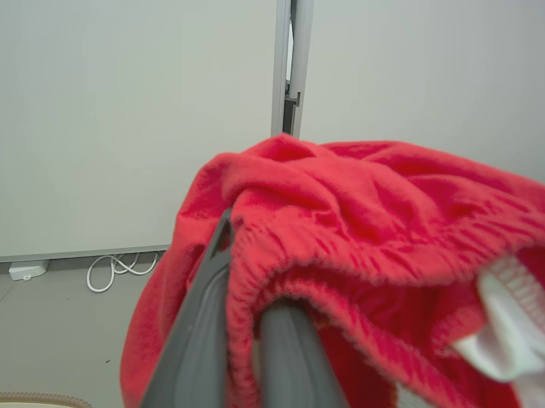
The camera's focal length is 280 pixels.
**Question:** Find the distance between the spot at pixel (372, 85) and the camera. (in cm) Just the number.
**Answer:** 70.8

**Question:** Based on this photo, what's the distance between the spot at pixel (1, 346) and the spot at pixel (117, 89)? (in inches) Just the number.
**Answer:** 25.6

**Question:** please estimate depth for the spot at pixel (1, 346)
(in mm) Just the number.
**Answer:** 559

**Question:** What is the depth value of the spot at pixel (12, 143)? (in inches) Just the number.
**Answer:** 22.9

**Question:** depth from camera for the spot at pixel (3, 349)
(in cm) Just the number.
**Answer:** 55.3

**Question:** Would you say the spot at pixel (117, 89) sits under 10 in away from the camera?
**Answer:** no

